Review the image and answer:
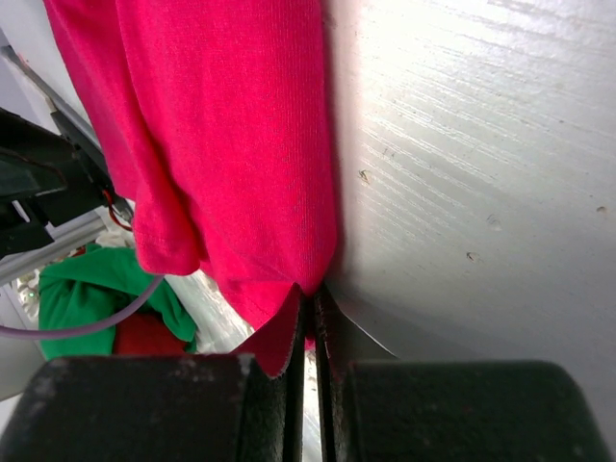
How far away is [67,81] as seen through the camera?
324mm

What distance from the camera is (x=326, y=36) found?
0.08 metres

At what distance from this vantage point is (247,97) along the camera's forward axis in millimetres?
100

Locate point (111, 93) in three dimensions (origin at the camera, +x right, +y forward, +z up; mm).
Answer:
(-87, 159, 61)

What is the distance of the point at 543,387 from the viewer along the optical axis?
1.27 inches

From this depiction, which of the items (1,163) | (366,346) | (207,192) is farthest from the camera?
(1,163)

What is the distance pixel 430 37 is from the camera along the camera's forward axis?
0.07 m

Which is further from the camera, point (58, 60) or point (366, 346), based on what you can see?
point (58, 60)

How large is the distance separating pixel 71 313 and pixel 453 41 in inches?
22.34

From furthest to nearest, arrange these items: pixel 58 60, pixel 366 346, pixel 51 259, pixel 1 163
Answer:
pixel 51 259 > pixel 58 60 > pixel 1 163 > pixel 366 346

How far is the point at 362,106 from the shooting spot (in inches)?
3.35

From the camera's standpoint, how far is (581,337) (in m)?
0.07

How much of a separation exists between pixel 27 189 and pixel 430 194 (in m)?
0.23

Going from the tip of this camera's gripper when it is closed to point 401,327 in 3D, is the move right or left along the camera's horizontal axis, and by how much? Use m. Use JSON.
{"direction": "right", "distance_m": 0.029}

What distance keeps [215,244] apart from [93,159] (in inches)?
10.16

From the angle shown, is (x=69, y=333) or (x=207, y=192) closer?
(x=207, y=192)

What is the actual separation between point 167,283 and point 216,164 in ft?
1.39

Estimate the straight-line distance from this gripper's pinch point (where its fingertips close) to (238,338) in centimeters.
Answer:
20.4

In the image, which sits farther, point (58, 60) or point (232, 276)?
point (58, 60)

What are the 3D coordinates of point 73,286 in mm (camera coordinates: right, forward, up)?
(-333, 516, -68)

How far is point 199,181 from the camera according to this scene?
0.14m

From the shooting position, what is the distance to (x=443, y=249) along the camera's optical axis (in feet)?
0.29

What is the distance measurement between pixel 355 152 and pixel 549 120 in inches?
1.78

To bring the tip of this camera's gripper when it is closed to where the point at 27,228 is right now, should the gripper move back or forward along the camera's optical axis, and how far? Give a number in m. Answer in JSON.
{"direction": "forward", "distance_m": 0.182}

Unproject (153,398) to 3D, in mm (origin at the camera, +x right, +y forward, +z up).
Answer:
(-14, 32, -14)

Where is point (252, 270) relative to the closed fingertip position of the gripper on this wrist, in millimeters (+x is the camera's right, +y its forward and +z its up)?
(-24, 3, 4)

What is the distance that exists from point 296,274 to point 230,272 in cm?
5.1
